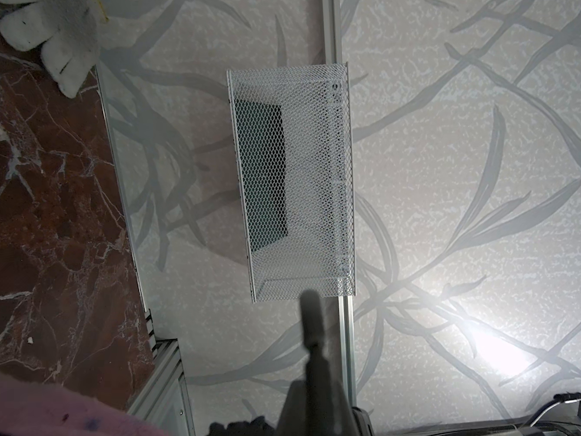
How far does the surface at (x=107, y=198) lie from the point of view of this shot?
Around 47.2cm.
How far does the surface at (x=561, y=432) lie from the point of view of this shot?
Around 61.3cm.
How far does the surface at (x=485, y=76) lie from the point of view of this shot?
Around 52.7cm.
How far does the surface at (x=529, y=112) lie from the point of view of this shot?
Around 53.2cm.
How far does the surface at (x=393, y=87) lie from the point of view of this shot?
Around 53.9cm.
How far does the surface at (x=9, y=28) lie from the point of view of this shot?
Around 33.9cm.
